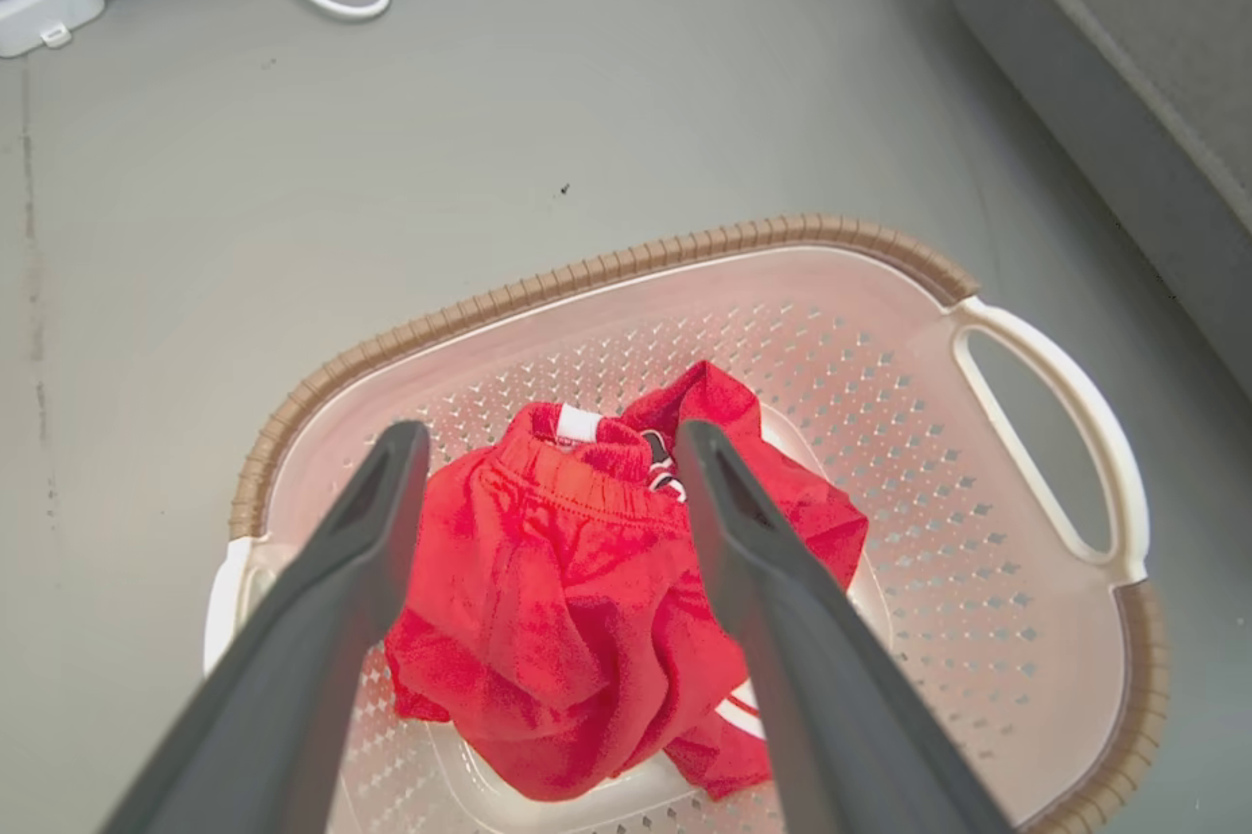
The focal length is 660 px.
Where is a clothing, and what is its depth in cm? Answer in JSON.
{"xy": [562, 651], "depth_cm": 19.8}
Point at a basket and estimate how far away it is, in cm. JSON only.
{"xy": [814, 301], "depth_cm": 29.6}
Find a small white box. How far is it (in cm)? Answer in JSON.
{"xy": [30, 0], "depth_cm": 47.5}
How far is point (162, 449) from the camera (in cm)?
38.3
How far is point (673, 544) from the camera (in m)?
0.21
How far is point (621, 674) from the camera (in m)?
0.20
